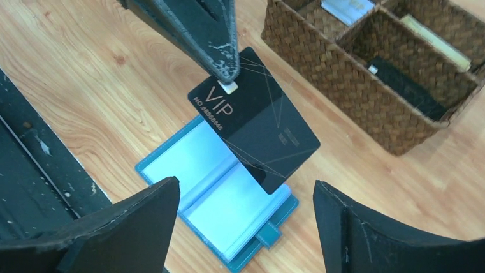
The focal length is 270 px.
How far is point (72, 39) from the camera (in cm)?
36.5
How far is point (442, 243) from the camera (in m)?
0.06
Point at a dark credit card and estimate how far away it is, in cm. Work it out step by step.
Pixel: (253, 117)
Endpoints: (227, 145), (287, 97)
Size in the image = sqrt((287 - 227)^2 + (145 - 97)^2) = 77 px
Actual size ≈ 5.1 cm
Depth = focal length * actual size / size in the image = 270 * 5.1 / 77 = 17.9 cm
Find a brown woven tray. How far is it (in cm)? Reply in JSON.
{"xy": [327, 49], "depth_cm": 31.5}
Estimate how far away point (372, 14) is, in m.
0.34
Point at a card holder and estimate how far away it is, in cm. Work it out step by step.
Pixel: (233, 215)
Endpoints: (172, 136), (274, 244)
Size in the image = sqrt((274 - 172)^2 + (244 - 136)^2) = 149 px
Actual size ≈ 16.4 cm
Depth = focal length * actual size / size in the image = 270 * 16.4 / 149 = 29.7 cm
